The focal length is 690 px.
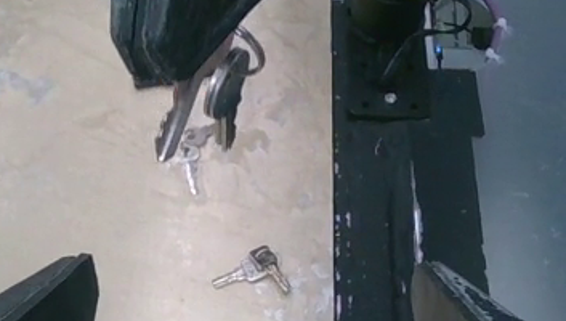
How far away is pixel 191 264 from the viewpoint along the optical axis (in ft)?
1.670

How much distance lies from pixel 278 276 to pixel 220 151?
0.380 ft

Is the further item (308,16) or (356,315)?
(308,16)

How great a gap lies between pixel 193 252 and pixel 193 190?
2.04 inches

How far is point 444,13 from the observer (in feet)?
2.024

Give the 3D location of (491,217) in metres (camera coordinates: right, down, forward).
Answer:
(0.161, 0.044, 0.529)

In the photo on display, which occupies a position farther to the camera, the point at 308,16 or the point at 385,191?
the point at 308,16

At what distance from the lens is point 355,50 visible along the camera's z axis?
596mm

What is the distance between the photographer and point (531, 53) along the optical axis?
61.0 centimetres

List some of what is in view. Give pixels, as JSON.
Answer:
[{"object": "key", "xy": [230, 93]}]

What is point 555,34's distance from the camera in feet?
2.040

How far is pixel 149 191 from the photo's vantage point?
535mm

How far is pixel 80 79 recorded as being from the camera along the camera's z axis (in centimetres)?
58.4

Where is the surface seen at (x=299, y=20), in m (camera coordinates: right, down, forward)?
(0.015, -0.127, 0.626)

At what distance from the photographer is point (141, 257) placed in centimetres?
50.9

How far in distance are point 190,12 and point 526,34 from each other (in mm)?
554

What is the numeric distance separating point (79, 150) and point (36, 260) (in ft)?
0.314

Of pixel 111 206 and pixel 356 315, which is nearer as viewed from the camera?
pixel 356 315
